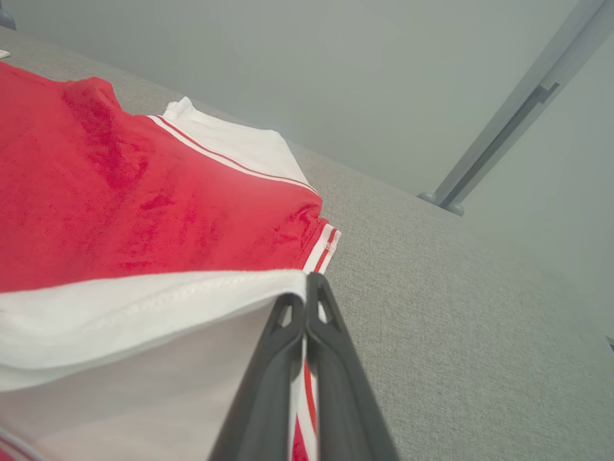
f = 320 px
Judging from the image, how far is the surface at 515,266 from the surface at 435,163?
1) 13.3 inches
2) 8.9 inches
1) 13.3 inches
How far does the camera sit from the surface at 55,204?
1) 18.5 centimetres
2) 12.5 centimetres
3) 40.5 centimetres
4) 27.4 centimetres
1) 18.5 centimetres
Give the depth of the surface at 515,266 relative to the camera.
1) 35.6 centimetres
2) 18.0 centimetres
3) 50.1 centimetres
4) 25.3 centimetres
1) 35.6 centimetres
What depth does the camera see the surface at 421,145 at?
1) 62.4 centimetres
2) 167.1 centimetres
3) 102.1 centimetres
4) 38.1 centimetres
1) 62.4 centimetres
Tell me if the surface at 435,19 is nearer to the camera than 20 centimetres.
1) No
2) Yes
1) No
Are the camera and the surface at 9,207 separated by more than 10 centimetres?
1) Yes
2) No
1) Yes
